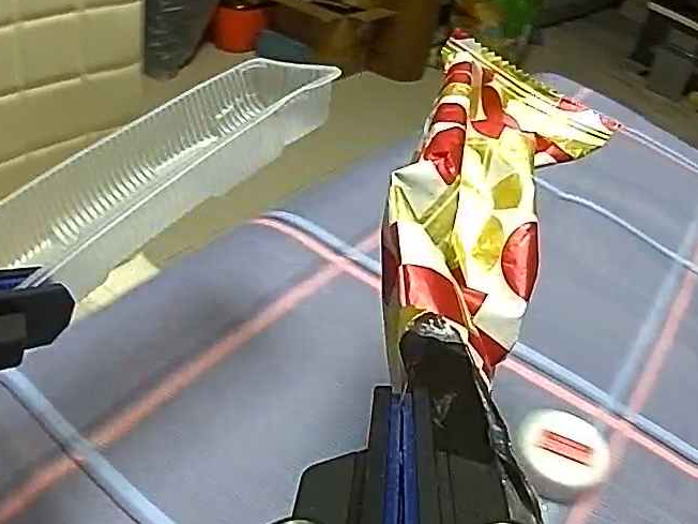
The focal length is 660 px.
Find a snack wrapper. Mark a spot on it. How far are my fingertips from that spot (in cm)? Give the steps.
Where the fingertips would meet: at (408, 435), depth ≈ 12.9 cm
Snack wrapper: at (460, 240), depth ≈ 15.4 cm
Ahead = object depth − fingertip depth = 15.4 − 12.9 = 2.5 cm
Right of the fingertips ≈ 1.2 cm
Down from the fingertips ≈ -3.9 cm
Straight-line distance = √(ahead² + right² + down²) = √(2.5² + 1.2² + (-3.9)²) = 4.8 cm
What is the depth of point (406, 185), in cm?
15.8
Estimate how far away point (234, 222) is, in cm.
157.3
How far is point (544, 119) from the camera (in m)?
0.199
